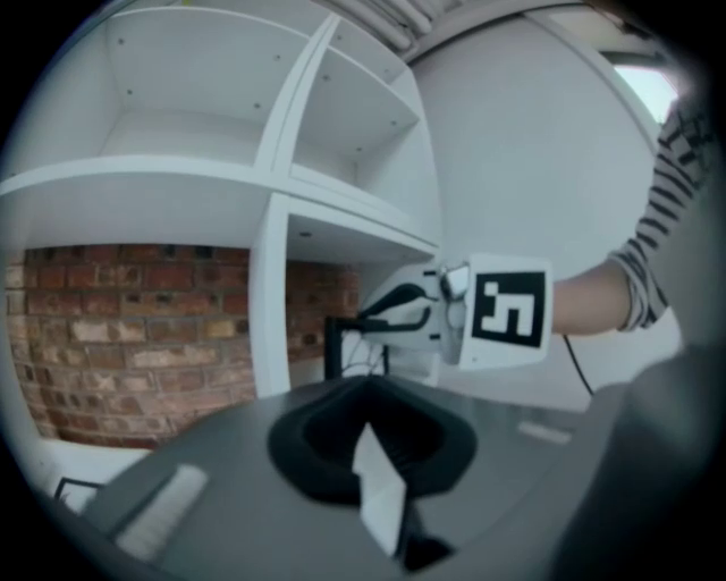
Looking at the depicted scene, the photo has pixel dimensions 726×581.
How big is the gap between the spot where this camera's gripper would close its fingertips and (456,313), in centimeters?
8.8

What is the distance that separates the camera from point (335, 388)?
8.5 cm

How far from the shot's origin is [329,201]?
151 millimetres

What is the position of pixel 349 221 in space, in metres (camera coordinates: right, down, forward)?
(-0.015, -0.070, 0.168)

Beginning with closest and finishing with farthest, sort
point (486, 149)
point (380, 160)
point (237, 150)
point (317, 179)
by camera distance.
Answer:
point (317, 179) → point (237, 150) → point (380, 160) → point (486, 149)

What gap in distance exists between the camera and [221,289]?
1.034 ft

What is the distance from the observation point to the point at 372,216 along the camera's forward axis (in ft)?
0.616

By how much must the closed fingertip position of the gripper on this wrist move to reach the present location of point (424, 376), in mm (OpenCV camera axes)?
(107, 113, 190)

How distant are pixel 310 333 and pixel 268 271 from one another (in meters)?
0.373

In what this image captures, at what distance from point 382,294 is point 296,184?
14.6 centimetres

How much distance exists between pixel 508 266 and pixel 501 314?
0.036 metres

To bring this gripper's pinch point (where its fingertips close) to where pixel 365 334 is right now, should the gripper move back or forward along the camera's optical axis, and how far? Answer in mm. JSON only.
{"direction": "forward", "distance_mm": 98}

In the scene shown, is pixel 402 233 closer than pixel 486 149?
Yes

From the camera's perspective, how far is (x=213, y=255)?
301mm

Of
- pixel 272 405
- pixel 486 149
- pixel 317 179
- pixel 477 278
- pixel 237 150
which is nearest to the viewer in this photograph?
pixel 272 405

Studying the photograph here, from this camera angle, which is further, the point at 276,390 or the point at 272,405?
the point at 276,390

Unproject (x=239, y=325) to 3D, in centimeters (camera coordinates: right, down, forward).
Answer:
(-28.9, 8.1, 34.0)

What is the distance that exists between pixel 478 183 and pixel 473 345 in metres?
0.679

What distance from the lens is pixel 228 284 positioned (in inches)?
12.78

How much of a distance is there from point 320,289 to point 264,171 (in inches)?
15.06

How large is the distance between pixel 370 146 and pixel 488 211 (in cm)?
44.6

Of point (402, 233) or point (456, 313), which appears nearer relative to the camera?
point (456, 313)

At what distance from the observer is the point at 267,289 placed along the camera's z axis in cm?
11.9

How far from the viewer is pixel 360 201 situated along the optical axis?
17.5 centimetres

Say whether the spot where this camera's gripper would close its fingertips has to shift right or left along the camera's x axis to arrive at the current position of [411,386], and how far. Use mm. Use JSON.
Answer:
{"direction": "right", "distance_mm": 18}

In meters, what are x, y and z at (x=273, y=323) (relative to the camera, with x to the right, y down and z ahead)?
(-0.071, 0.026, 0.122)

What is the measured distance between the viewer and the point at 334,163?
0.417 m
